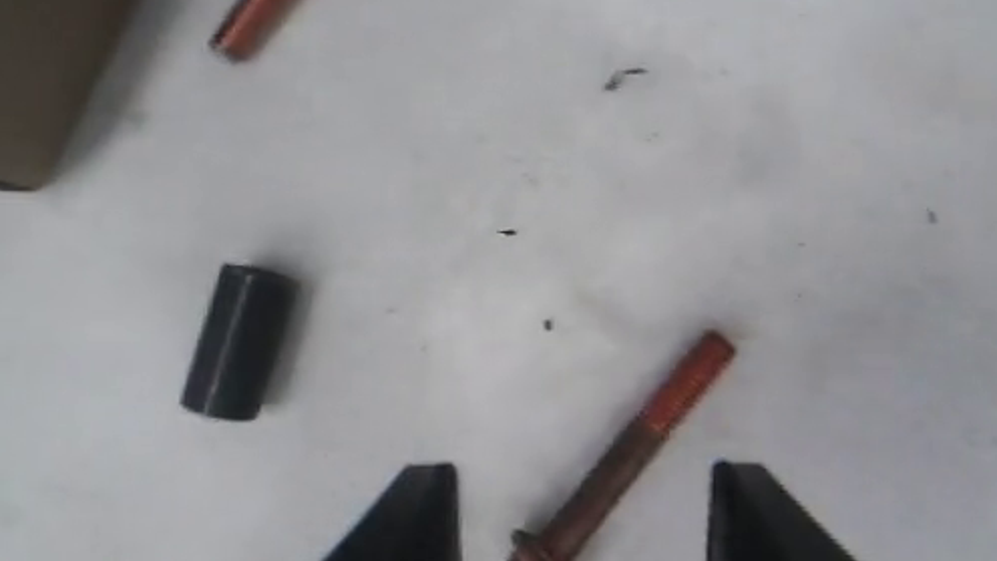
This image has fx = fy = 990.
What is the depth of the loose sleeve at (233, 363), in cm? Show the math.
Real size ≈ 3.4 cm
Edges: (216, 417), (264, 268)
Apparent size = √((264 − 216)² + (417 − 268)²) = 157 px
Depth = focal length × real size / apparent size = 990 × 3.4 / 157 = 21.4 cm
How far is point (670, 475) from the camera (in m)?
0.23
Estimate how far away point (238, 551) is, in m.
0.23
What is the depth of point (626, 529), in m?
0.23
